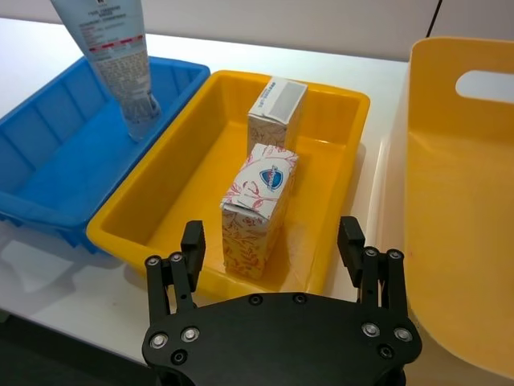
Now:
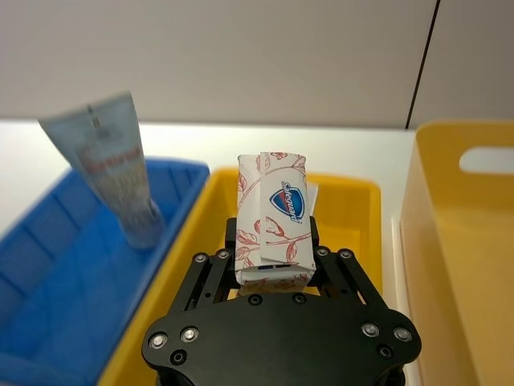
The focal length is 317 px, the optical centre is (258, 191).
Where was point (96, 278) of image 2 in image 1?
[99, 163]
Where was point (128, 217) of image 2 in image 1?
[129, 103]
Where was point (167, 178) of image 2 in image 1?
[169, 76]
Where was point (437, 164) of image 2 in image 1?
[431, 87]
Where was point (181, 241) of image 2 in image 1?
[175, 129]
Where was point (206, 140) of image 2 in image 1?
[214, 52]
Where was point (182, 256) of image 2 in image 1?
[175, 142]
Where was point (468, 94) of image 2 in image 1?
[487, 25]
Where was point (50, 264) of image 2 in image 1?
[58, 148]
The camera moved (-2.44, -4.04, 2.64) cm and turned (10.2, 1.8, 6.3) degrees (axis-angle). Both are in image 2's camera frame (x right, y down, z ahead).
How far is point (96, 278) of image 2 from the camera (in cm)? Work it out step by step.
Match in image 1: (99, 163)
Lens distortion: small
With the camera's turn undone = (99, 163) rotated by (-10.2, -1.8, -6.3) degrees = (86, 238)
Shift in y = 238 - 278 = -40 px
Pixels from centre = 238 - 191 = 47 px
Depth = (focal length * move down - pixels from centre * move ahead) / shift = (317 * (-4.04) - 47 * 2.64) / (-40) = (-1280.68 - 124.08) / (-40) = -1404.76 / (-40) = 35.1 cm
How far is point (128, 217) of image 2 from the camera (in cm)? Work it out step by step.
Match in image 1: (129, 103)
Lens distortion: small
With the camera's turn undone = (129, 103) rotated by (-10.2, -1.8, -6.3) degrees = (115, 175)
Shift in y = 175 - 217 = -42 px
Pixels from centre = 175 - 191 = -16 px
Depth = (focal length * move down - pixels from centre * move ahead) / shift = (317 * (-4.04) - (-16) * 2.64) / (-42) = (-1280.68 - (-42.24)) / (-42) = -1238.44 / (-42) = 29.5 cm
